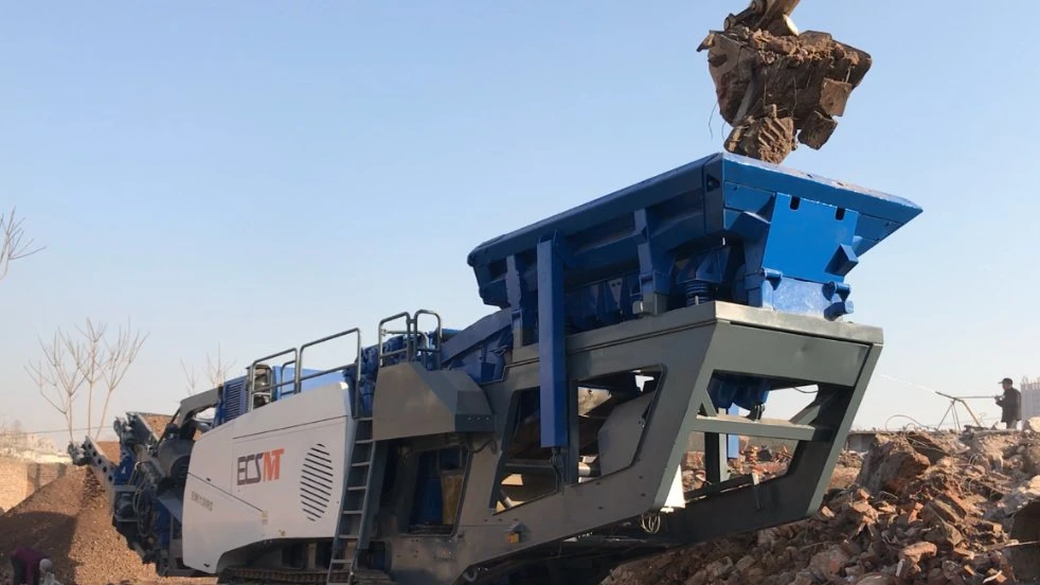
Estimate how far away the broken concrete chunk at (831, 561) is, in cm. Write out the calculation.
Endpoints: (812, 572), (844, 550)
True size ≈ 28.6 cm
Size in the image = sqrt((844 - 812)^2 + (572 - 550)^2) = 39 px
Focal length ≈ 1000 px
Depth = focal length * true size / size in the image = 1000 * 28.6 / 39 = 733.3 cm
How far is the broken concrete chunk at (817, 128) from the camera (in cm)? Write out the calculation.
Endpoints: (827, 116), (810, 148)
True size ≈ 27.7 cm
Size in the image = sqrt((827 - 810)^2 + (148 - 116)^2) = 36 px
Depth = focal length * true size / size in the image = 1000 * 27.7 / 36 = 769.4 cm
